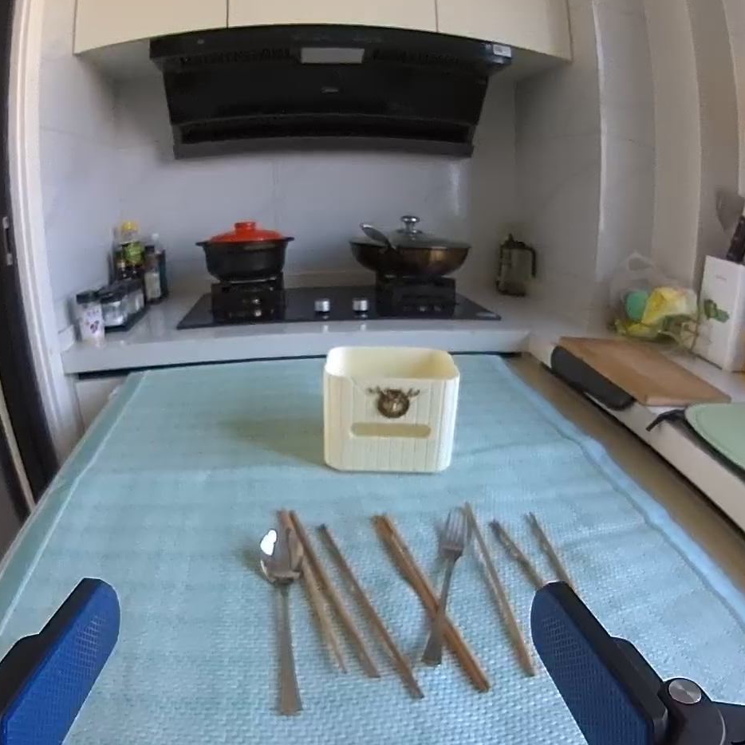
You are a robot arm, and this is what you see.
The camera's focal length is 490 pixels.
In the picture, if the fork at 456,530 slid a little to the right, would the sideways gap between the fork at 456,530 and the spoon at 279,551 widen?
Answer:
Yes
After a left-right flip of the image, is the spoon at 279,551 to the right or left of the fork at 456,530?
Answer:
Right
